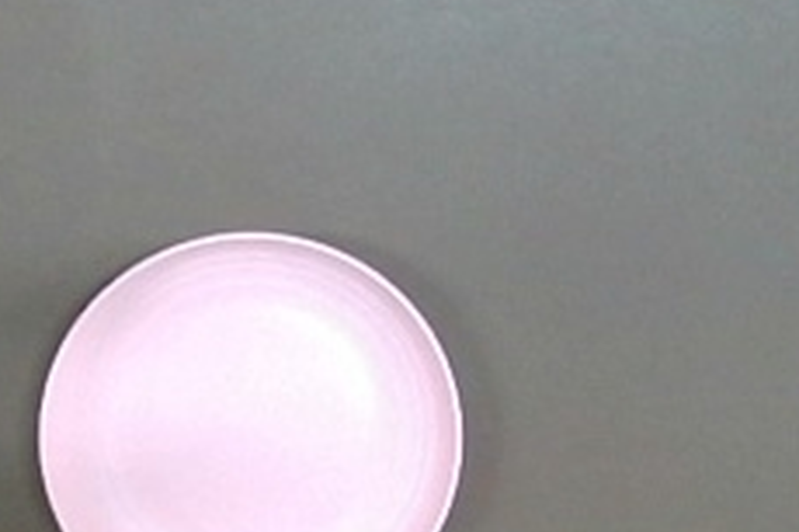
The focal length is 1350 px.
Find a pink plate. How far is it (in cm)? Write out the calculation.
Position in the image: (248, 398)
Edge pixels: (43, 438), (460, 438)
Apparent size = 460 - 43 = 417 px
Physical size ≈ 19.5 cm
Distance = focal length × physical size / apparent size = 1350 × 19.5 / 417 = 63.1 cm
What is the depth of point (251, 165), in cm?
63.2
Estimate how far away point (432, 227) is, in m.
0.639
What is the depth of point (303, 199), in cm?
63.5
